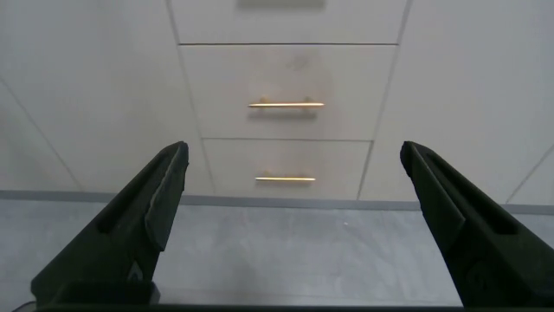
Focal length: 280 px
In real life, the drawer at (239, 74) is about forty-one centimetres long.
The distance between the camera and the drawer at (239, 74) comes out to fifty-eight centimetres.
